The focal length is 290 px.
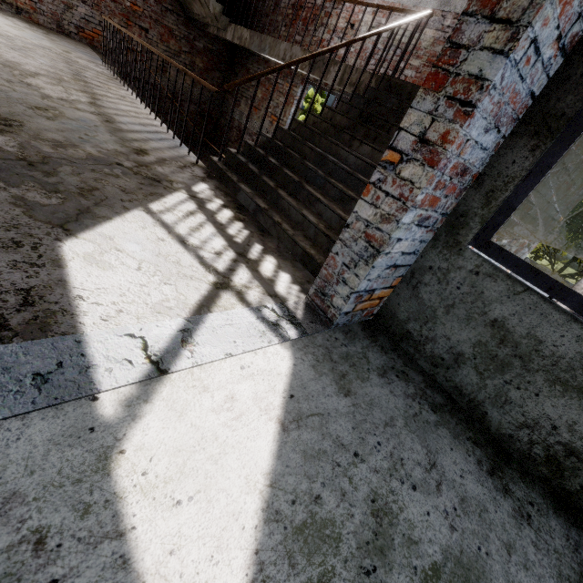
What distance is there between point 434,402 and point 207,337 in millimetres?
1411

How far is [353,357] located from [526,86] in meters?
1.61

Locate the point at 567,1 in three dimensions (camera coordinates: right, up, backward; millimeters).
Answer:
(1066, 1123, -1128)

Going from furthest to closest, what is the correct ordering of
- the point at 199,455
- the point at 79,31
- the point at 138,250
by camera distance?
the point at 79,31 → the point at 138,250 → the point at 199,455

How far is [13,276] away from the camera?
4.24 ft

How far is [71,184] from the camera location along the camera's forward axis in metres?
2.06

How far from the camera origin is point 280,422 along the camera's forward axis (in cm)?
127

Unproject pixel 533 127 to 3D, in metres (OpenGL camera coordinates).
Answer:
(1.24, 0.84, -1.50)

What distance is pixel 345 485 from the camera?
116 cm

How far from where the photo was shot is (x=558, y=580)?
120cm

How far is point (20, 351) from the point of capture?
1.06 meters

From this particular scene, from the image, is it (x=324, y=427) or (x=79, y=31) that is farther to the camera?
(x=79, y=31)

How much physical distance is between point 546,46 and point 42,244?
2.52 meters

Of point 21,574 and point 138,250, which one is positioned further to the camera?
point 138,250

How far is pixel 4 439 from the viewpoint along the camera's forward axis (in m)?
0.86

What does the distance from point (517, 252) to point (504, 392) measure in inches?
130

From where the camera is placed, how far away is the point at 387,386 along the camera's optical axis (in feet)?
5.68

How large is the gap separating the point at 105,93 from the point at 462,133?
5.25 metres

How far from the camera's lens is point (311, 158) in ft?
11.1

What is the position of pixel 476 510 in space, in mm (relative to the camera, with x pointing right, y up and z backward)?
(833, -985, -1311)

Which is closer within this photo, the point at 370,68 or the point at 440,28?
the point at 440,28

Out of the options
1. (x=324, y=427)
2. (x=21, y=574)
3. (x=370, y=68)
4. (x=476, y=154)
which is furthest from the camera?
(x=370, y=68)

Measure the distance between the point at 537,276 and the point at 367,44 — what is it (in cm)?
689
